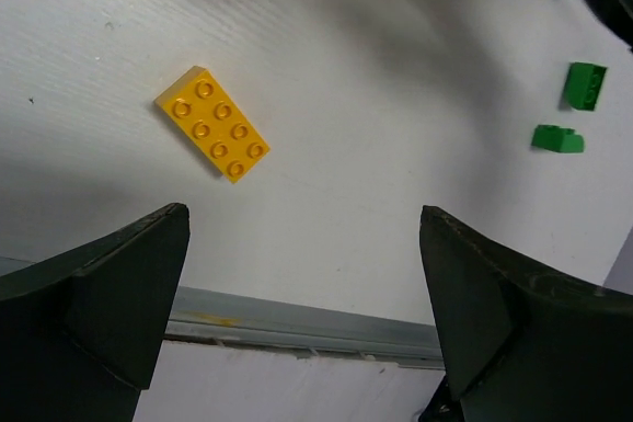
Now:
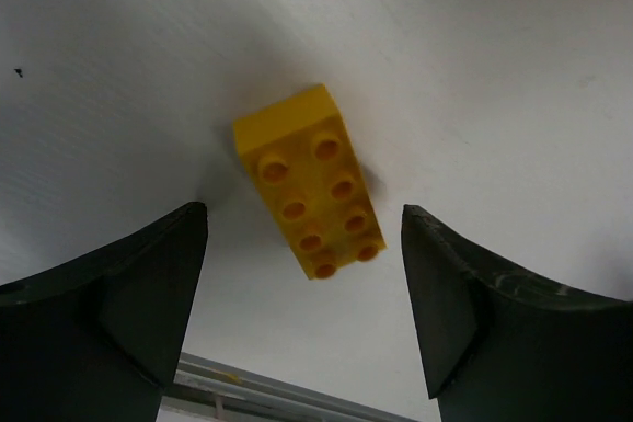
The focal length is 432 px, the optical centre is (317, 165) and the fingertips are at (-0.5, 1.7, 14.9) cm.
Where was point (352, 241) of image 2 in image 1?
[245, 145]
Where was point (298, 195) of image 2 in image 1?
[202, 121]
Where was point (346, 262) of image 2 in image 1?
[248, 160]
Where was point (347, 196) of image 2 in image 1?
[231, 116]
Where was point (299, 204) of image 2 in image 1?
[204, 126]
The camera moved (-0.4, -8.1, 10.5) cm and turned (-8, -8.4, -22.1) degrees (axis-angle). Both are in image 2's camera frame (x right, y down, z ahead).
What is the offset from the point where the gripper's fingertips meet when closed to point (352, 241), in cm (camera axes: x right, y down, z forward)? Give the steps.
In image 1: (245, 145)
Lens distortion: small
Corrected for the turn = (245, 145) rotated by (8, 8.4, 22.1) degrees = (331, 72)
Disparity in y = 72 - 241 = -169 px
Pixels from centre = 72 - 165 = -93 px
Depth = (focal length * move down - pixels from centre * move ahead) / disparity = (432 * (-8.1) - (-93) * 10.5) / (-169) = (-3499.2 - (-976.5)) / (-169) = -2522.7 / (-169) = 14.9 cm
Right of the camera = (x - centre x) * depth / focal length = (352 - 317) * 14.9 / 432 = 1.2 cm
Down from the camera = (y - centre y) * depth / focal length = (241 - 165) * 14.9 / 432 = 2.6 cm
Offset = (right, down, depth) - fingertips = (1.2, 2.6, 14.9) - (-0.5, 1.7, 14.9) = (1.7, 0.9, 0.0) cm
Would closing now pinch that exact spot? yes
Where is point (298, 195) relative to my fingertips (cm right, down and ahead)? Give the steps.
In image 1: (202, 121)
Lens distortion: small
Corrected for the turn = (202, 121) rotated by (8, 8.4, 22.1) degrees = (300, 33)
Disparity in y = 33 - 195 = -162 px
Pixels from centre = 33 - 165 = -132 px
Depth = (focal length * move down - pixels from centre * move ahead) / disparity = (432 * (-8.1) - (-132) * 10.5) / (-162) = (-3499.2 - (-1386)) / (-162) = -2113.2 / (-162) = 13.0 cm
Right of the camera = (x - centre x) * depth / focal length = (298 - 317) * 13.0 / 432 = -0.6 cm
Down from the camera = (y - centre y) * depth / focal length = (195 - 165) * 13.0 / 432 = 0.9 cm
Offset = (right, down, depth) - fingertips = (-0.6, 0.9, 13.0) - (-0.5, 1.7, 14.9) = (-0.1, -0.8, -1.9) cm
Would closing now pinch that exact spot? no
